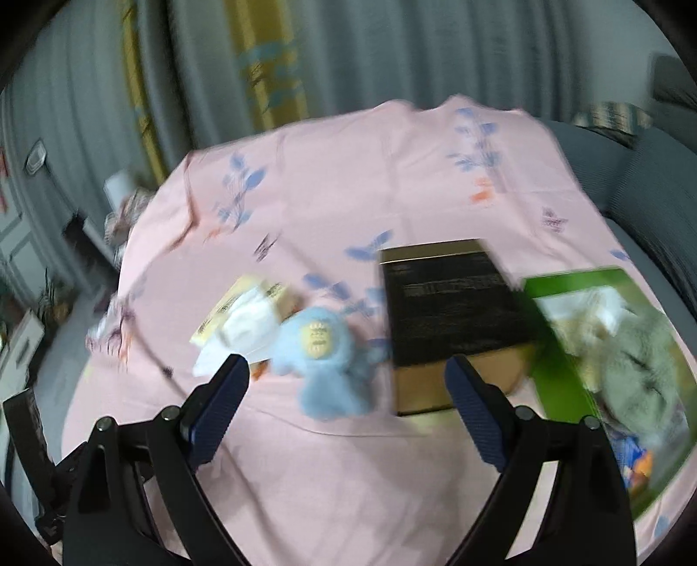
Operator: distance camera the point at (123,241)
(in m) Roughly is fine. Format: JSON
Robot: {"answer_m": 0.61}
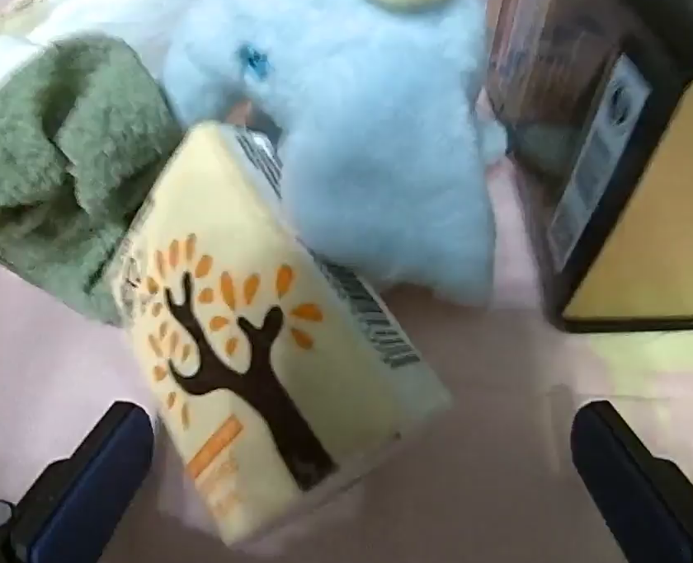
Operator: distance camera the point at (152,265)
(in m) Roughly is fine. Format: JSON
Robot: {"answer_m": 0.10}
